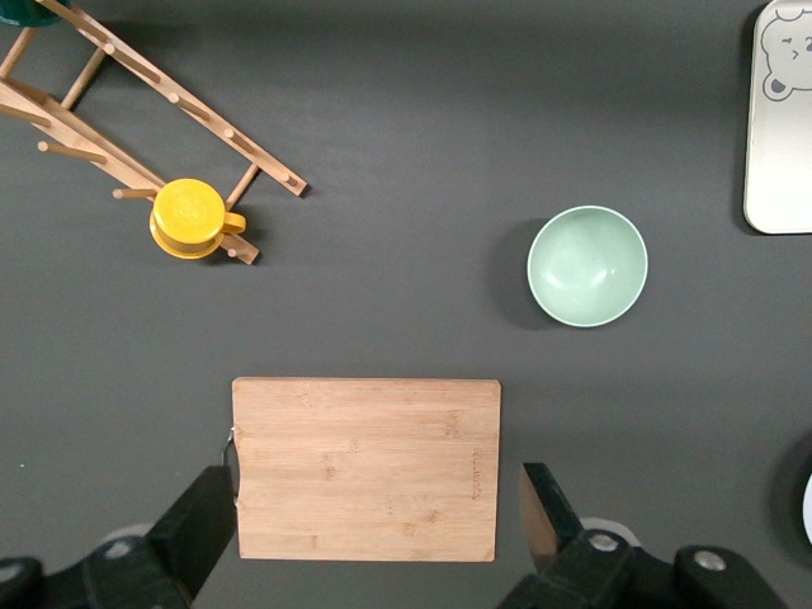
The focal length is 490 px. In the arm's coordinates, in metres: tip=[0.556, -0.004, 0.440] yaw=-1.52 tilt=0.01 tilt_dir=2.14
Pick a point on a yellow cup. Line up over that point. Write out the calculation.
Yellow cup: pixel (189, 218)
Spot straight below the gripper: (406, 325)
Error right in the image ≈ -0.212 m
Error up in the image ≈ 0.126 m
Image right, in the arm's axes = (cos(yaw), sin(yaw)) = (cos(-1.52), sin(-1.52)) = (0.051, -0.999)
Image up, in the arm's axes = (-sin(yaw), cos(yaw)) = (0.999, 0.051)
Move = error right × image right + error up × image up = -0.212 × (0.051, -0.999) + 0.126 × (0.999, 0.051) = (0.115, 0.218) m
New position = tip + move = (0.556, -0.004) + (0.115, 0.218) = (0.671, 0.214) m
Length of the move = √(0.115² + 0.218²) = 0.246 m
Lined up to begin with (within 0.02 m)? 0.246 ≥ 0.02, so no
